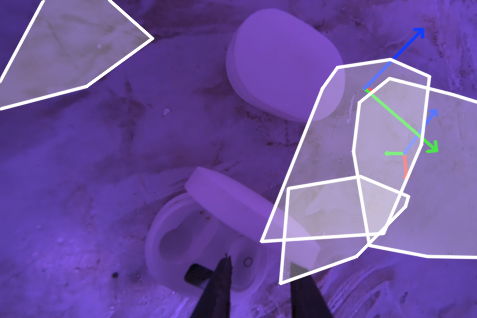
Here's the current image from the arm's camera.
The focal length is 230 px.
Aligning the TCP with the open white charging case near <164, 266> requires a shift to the left.
